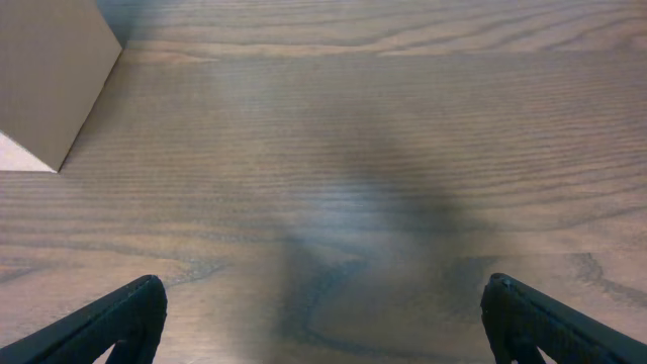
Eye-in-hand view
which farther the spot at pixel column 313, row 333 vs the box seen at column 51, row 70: The box seen at column 51, row 70.
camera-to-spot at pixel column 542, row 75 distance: 27 cm.
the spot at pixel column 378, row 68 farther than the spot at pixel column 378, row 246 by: 8 cm.
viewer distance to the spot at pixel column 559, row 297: 18 cm.
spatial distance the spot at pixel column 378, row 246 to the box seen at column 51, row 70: 25 cm.
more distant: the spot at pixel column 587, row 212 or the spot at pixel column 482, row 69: The spot at pixel column 482, row 69.
